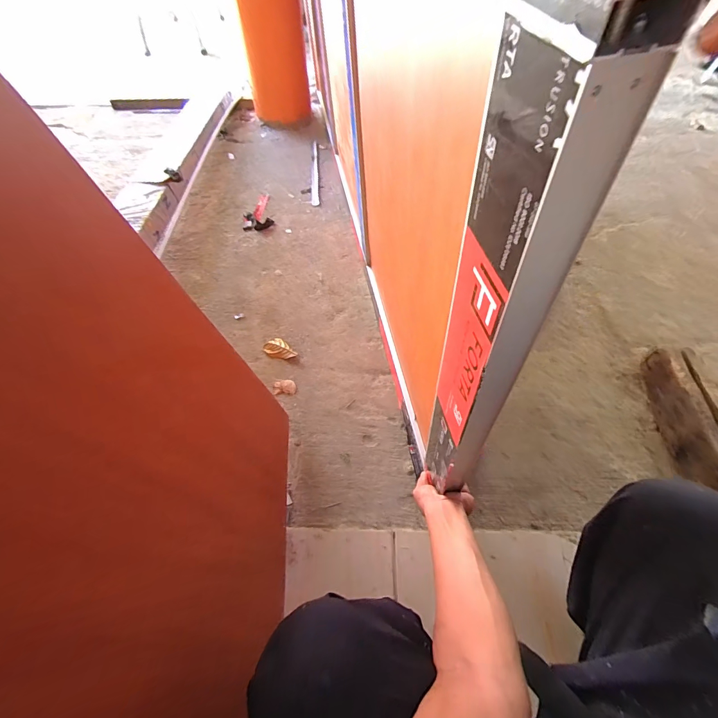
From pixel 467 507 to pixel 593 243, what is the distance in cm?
104.1

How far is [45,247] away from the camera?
1.039ft

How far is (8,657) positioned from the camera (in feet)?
0.758

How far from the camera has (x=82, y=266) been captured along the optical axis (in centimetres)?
35.0

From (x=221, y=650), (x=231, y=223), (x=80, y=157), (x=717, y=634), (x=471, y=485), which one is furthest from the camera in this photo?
(x=80, y=157)

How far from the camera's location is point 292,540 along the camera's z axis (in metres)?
0.653

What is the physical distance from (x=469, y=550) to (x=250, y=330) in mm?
730

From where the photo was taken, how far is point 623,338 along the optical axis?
0.968m

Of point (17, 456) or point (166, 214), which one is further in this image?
point (166, 214)

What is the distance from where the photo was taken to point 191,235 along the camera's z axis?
1201 millimetres

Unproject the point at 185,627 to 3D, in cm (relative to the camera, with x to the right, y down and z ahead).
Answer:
(-18.8, 29.2, 39.9)

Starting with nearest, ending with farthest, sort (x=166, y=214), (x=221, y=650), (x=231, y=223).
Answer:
(x=221, y=650)
(x=166, y=214)
(x=231, y=223)

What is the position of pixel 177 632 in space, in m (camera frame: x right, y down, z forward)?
(-0.192, 0.289, 0.388)

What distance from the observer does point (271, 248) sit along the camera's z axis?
46.09 inches

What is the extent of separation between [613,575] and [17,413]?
1.761 feet

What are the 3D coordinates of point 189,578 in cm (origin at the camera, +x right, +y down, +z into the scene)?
(-19.2, 24.9, 41.7)

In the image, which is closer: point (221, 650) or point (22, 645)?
point (22, 645)

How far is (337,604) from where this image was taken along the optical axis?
33.6 centimetres

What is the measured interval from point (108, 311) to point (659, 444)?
40.28 inches

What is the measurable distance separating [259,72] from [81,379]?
175.2 cm

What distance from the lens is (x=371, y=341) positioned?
96.0 centimetres

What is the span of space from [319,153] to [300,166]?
0.115 m

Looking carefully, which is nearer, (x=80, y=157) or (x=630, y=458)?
(x=630, y=458)
